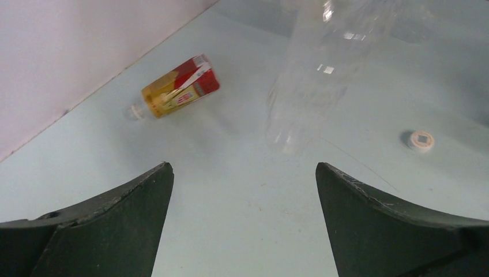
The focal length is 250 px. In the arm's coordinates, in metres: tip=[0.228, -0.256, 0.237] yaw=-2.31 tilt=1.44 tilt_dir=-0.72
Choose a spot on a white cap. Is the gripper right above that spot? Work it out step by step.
White cap: at (421, 141)
Going straight down, the gripper lands at: (279, 238)
Gap right in the image ≈ 0.220 m
Gap up in the image ≈ 0.122 m
Image right, in the arm's axes = (cos(yaw), sin(yaw)) = (cos(-2.31), sin(-2.31)) = (-0.674, -0.739)
Image up, in the arm's axes = (-sin(yaw), cos(yaw)) = (0.739, -0.674)
Move = gap right · image right + gap up · image up = 0.220 · (-0.674, -0.739) + 0.122 · (0.739, -0.674) = (-0.058, -0.245) m
New position = tip + move = (0.228, -0.256) + (-0.058, -0.245) = (0.170, -0.501) m
Distance to move = √((-0.058)² + (-0.245)²) = 0.252 m
Lined up (within 0.02 m)? 0.252 ≥ 0.02, so no
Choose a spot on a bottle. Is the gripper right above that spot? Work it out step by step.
Bottle: at (324, 75)
Going straight down, the gripper lands at: (279, 238)
Gap right in the image ≈ 0.109 m
Gap up in the image ≈ 0.282 m
Image right, in the arm's axes = (cos(yaw), sin(yaw)) = (cos(-2.31), sin(-2.31)) = (-0.674, -0.739)
Image up, in the arm's axes = (-sin(yaw), cos(yaw)) = (0.739, -0.674)
Move = gap right · image right + gap up · image up = 0.109 · (-0.674, -0.739) + 0.282 · (0.739, -0.674) = (0.135, -0.271) m
New position = tip + move = (0.228, -0.256) + (0.135, -0.271) = (0.363, -0.527) m
Distance to move = √(0.135² + (-0.271)²) = 0.303 m
Lined up (within 0.02 m)? 0.303 ≥ 0.02, so no
